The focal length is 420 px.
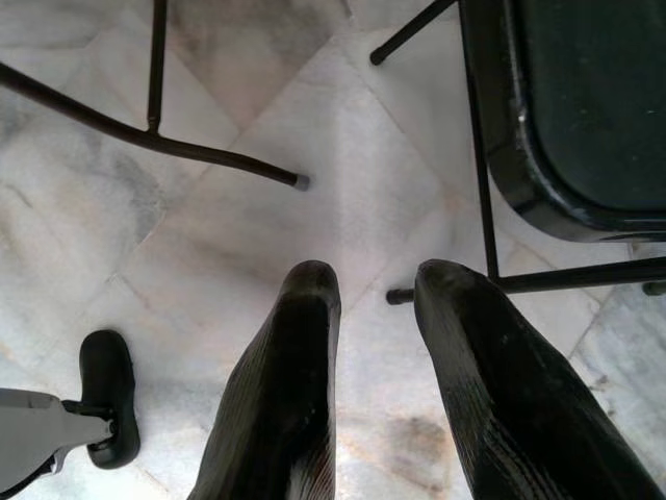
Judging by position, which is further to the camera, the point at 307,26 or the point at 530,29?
the point at 307,26

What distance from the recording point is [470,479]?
73 millimetres

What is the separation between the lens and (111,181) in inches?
26.73

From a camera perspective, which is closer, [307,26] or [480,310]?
[480,310]

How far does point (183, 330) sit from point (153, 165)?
0.901 feet

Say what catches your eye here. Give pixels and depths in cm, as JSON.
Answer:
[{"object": "pale marble floor", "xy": [208, 259], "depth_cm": 66.5}]

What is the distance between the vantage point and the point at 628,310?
69.5cm

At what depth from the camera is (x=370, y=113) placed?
717mm

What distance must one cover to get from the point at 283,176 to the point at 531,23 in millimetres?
434

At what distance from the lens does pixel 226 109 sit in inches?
27.76

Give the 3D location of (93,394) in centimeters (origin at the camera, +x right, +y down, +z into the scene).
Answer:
(-34.0, 21.0, 58.5)

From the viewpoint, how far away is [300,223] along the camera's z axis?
682 millimetres

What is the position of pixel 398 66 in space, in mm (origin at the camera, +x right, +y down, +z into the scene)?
(112, -315, 734)

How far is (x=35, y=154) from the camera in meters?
0.682

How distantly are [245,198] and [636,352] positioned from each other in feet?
2.269

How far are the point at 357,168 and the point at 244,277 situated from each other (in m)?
0.259

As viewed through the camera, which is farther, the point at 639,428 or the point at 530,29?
the point at 639,428

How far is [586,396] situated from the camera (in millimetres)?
62
